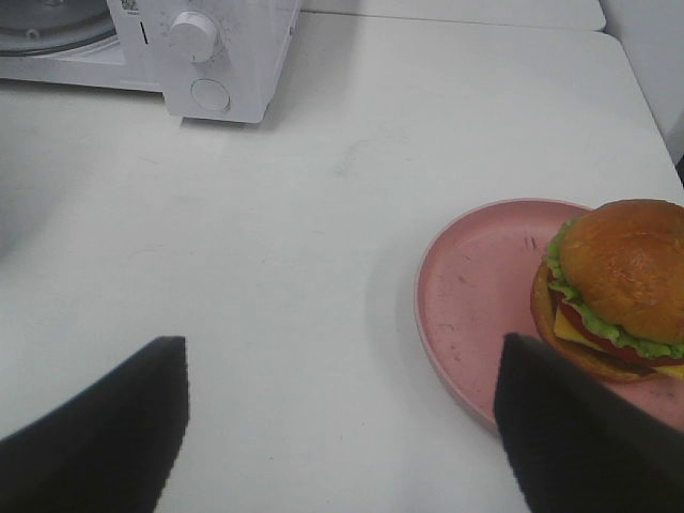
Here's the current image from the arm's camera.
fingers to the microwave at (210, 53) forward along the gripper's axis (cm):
37.9
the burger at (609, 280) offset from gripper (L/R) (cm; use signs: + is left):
-15.5
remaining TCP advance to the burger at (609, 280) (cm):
17.1
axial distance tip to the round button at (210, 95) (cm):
42.1
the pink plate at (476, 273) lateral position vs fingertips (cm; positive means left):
-11.1
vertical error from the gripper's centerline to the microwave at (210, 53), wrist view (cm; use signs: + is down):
-5.4
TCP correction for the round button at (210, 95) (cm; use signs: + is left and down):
11.6, -1.5
